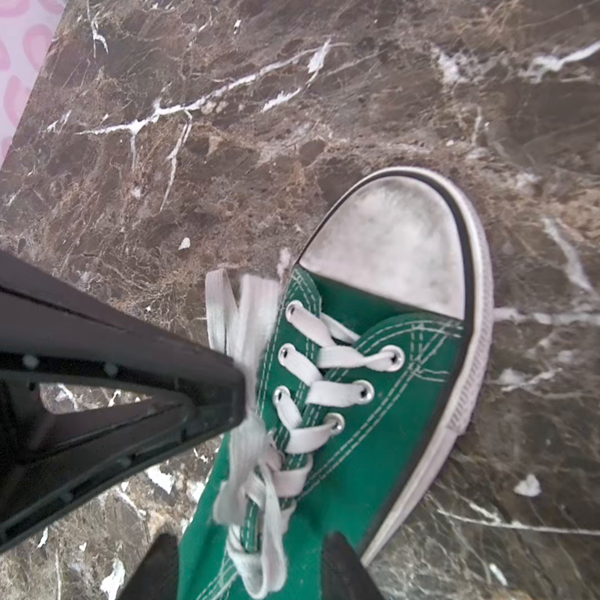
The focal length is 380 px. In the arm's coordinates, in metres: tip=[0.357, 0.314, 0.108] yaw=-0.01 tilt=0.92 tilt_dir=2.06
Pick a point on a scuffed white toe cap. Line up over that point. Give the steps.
Scuffed white toe cap: at (382, 247)
Going straight down, the gripper lands at: (335, 521)
Offset right in the picture ≈ 0.031 m
Offset up in the picture ≈ 0.097 m
Picture right, in the arm's axes = (cos(yaw), sin(yaw)) = (cos(-0.01), sin(-0.01)) = (1.000, -0.010)
Picture up, in the arm's axes = (-sin(yaw), cos(yaw)) = (0.010, 1.000)
Move = offset right * picture right + offset up * picture up = 0.031 * (1.000, -0.010) + 0.097 * (0.010, 1.000) = (0.032, 0.097) m
Target = tip + move = (0.357, 0.314) + (0.032, 0.097) = (0.389, 0.411) m
Length of the move = sqrt(0.032^2 + 0.097^2) = 0.102 m
Lined up before moving (within 0.02 m)? 0.102 >= 0.02, so no
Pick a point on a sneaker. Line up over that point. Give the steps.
Sneaker: at (364, 361)
Going straight down, the gripper lands at: (335, 521)
Offset right in the picture ≈ 0.020 m
Offset up in the picture ≈ 0.054 m
Picture right, in the arm's axes = (cos(yaw), sin(yaw)) = (cos(-0.01), sin(-0.01)) = (1.000, -0.010)
Picture up, in the arm's axes = (-sin(yaw), cos(yaw)) = (0.010, 1.000)
Move = offset right * picture right + offset up * picture up = 0.020 * (1.000, -0.010) + 0.054 * (0.010, 1.000) = (0.021, 0.054) m
Target = tip + move = (0.357, 0.314) + (0.021, 0.054) = (0.378, 0.368) m
Length of the move = sqrt(0.021^2 + 0.054^2) = 0.058 m
Lined up before moving (within 0.02 m)? 0.058 >= 0.02, so no
